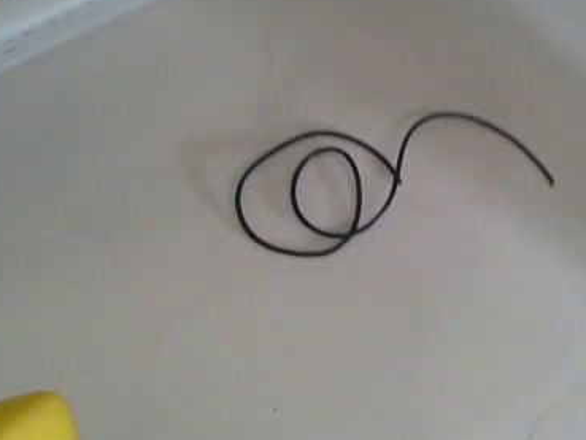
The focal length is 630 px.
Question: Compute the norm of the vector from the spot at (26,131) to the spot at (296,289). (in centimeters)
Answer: Somewhere around 16.2 cm.

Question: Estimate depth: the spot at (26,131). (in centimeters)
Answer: I'd estimate 33.4 cm.

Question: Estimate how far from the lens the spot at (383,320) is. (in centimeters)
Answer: 34.7 cm from the camera.

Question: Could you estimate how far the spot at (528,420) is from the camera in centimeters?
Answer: Roughly 35.0 cm.

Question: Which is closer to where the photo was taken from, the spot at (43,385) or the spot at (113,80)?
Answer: It looks like the spot at (43,385) is nearer.

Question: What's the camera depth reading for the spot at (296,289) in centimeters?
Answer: The camera is 34.2 cm from the spot at (296,289).

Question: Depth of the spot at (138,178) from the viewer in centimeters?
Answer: The camera is 33.9 cm from the spot at (138,178).

